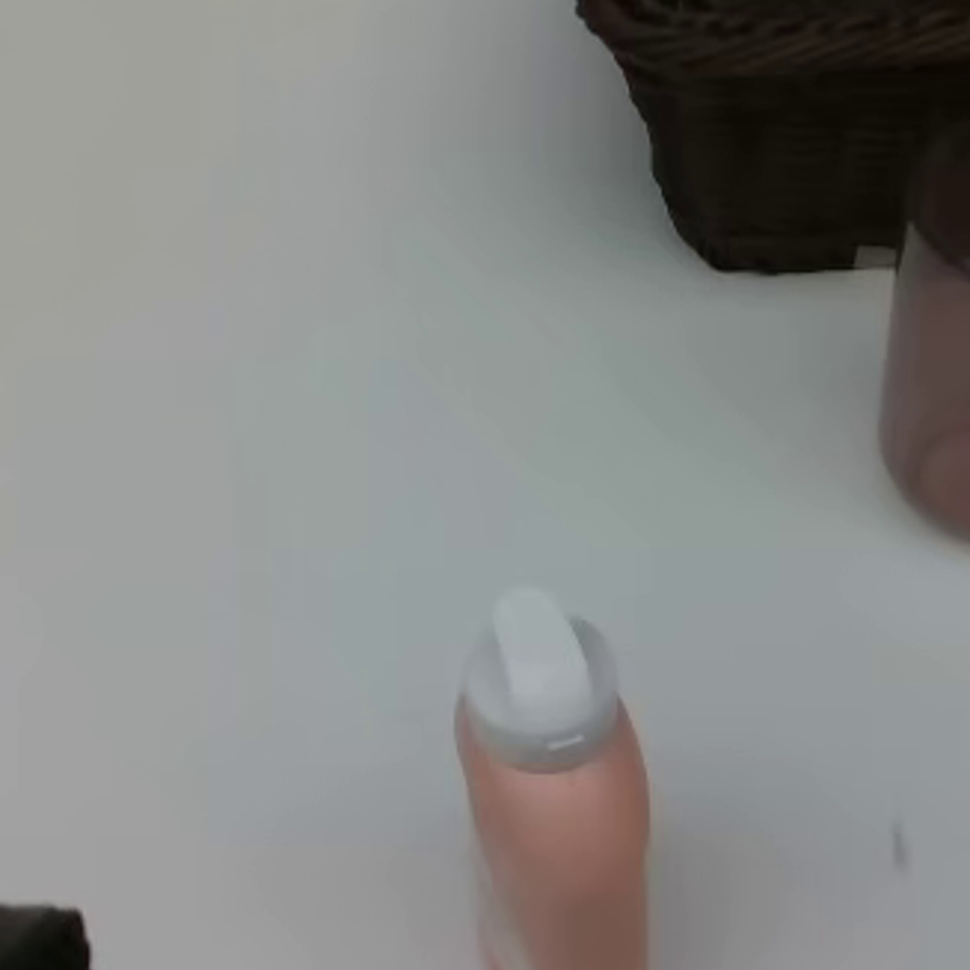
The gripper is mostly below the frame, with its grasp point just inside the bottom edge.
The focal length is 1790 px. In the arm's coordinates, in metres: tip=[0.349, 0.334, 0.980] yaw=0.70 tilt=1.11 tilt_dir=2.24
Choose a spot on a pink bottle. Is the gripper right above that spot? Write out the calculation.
Pink bottle: at (544, 731)
Spot straight below the gripper: below the picture
Error right in the picture ≈ -0.004 m
Error up in the picture ≈ 0.115 m
Picture right, in the arm's axes = (cos(yaw), sin(yaw)) = (cos(0.70), sin(0.70)) = (0.765, 0.644)
Picture up, in the arm's axes = (-sin(yaw), cos(yaw)) = (-0.644, 0.765)
Move = error right × picture right + error up × picture up = -0.004 × (0.765, 0.644) + 0.115 × (-0.644, 0.765) = (-0.077, 0.085) m
Target = tip + move = (0.349, 0.334) + (-0.077, 0.085) = (0.272, 0.419) m
Length of the move = √((-0.077)² + 0.085²) = 0.115 m
Lined up (within 0.02 m)? 0.115 ≥ 0.02, so no
